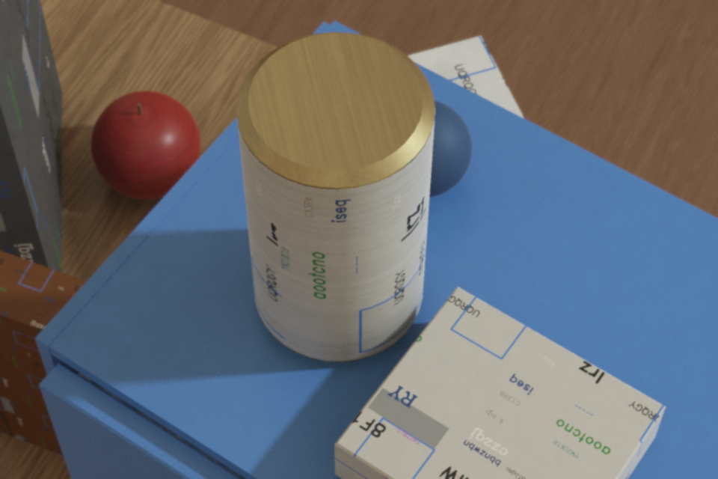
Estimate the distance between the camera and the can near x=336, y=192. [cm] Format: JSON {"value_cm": 51.2}
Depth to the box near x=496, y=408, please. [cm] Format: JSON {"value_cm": 56.9}
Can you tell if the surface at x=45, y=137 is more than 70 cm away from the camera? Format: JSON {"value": true}
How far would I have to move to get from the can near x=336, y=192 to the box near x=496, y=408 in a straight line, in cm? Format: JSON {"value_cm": 11.0}
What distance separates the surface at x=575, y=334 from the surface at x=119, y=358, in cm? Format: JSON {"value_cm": 17.7}
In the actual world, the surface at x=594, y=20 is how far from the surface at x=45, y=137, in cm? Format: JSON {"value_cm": 114.4}
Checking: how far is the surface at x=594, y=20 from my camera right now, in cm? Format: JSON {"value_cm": 208.5}
